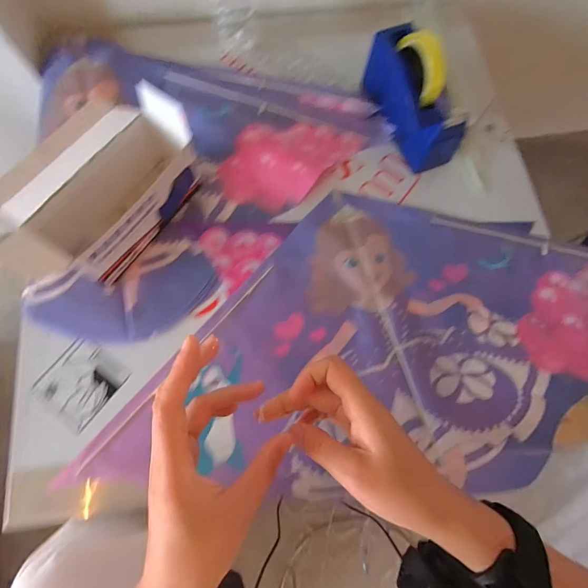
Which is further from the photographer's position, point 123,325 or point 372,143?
point 372,143

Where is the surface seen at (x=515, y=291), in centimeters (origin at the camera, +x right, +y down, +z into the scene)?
(32.7, -0.4, 51.1)

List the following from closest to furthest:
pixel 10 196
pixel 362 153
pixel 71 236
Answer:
pixel 10 196 → pixel 71 236 → pixel 362 153

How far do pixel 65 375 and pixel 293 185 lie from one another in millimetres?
423

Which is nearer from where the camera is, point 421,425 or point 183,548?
point 183,548

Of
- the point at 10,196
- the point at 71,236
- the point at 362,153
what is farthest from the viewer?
the point at 362,153

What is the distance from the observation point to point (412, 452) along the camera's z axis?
0.230 meters

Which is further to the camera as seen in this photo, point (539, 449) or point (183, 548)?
point (539, 449)

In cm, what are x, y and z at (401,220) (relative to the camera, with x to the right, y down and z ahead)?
(16.9, -11.5, 54.2)

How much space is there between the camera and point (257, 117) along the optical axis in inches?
23.14

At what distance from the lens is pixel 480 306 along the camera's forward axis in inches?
19.71

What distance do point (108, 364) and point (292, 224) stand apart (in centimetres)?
32.8

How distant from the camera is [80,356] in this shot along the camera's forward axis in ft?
1.546

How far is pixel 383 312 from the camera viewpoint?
1.624ft

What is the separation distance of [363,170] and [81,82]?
1.601 ft

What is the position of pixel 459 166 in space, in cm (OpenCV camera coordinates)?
(27.5, -21.2, 57.4)

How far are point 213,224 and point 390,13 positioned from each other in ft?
1.700

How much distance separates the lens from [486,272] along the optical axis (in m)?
0.521

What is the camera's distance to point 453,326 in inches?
19.55

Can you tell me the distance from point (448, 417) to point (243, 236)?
38.2 cm

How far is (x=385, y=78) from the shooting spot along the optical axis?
1.827ft

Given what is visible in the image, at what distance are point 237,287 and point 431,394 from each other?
306 millimetres

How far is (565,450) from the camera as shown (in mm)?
503
